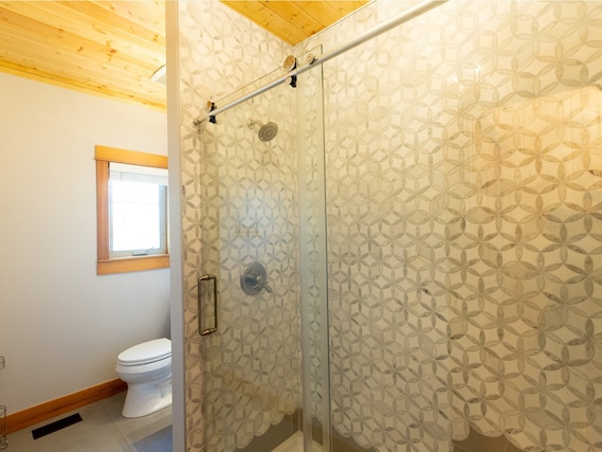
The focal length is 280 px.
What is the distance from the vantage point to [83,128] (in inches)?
83.1

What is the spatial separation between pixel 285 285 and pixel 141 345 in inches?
59.2

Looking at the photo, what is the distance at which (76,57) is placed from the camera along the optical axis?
179 cm

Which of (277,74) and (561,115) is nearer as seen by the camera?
(561,115)

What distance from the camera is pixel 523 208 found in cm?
103

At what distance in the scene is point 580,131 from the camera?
0.94m

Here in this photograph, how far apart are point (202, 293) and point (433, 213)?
3.65ft

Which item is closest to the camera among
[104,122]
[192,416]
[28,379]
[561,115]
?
[561,115]

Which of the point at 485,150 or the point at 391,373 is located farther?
the point at 391,373

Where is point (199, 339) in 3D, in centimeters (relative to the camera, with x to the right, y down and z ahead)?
(-49, 55, 131)

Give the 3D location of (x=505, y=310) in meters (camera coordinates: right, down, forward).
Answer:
(0.76, 0.32, 1.07)

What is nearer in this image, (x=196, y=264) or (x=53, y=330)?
(x=196, y=264)

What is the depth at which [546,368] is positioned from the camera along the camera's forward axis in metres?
1.00

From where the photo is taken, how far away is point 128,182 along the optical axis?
2404mm

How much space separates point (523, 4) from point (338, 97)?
78cm

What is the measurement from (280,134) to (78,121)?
1857 mm

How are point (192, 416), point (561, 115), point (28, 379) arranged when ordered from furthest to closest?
point (28, 379) → point (192, 416) → point (561, 115)

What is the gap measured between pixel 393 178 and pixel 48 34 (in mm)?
2164

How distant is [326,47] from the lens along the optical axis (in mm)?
1670

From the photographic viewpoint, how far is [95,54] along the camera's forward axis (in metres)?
1.78

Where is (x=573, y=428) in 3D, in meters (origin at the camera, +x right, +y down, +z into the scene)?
(0.90, 0.67, 0.96)

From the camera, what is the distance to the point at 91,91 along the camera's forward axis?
2.15 m

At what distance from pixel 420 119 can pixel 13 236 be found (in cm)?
265
